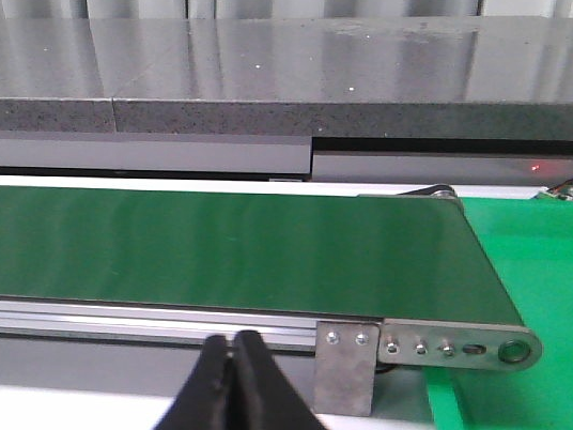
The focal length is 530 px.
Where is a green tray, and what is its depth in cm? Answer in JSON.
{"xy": [521, 414], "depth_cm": 30.8}
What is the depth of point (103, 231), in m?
0.376
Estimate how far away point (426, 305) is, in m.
0.293
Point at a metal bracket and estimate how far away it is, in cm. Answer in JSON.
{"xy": [349, 364], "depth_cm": 29.6}
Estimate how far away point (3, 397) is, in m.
0.335
